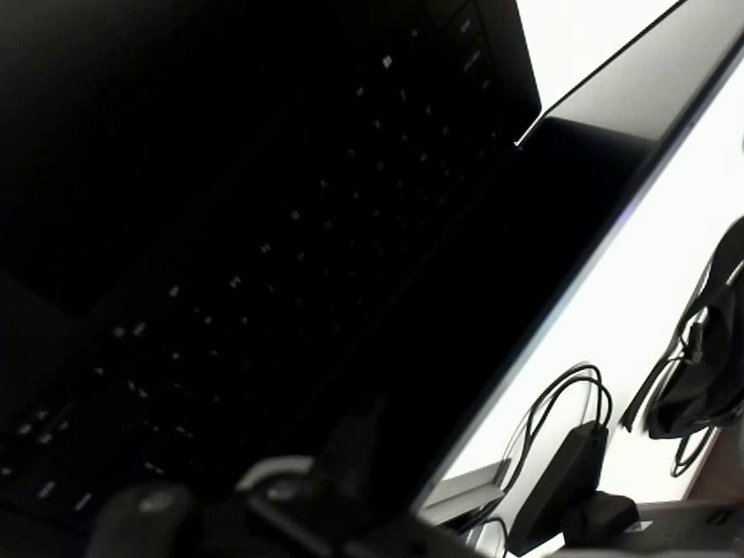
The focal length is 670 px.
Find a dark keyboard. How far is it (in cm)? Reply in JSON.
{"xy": [191, 384], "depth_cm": 28.6}
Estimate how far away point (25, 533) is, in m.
0.256
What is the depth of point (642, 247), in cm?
71.3
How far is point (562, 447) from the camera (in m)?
0.777
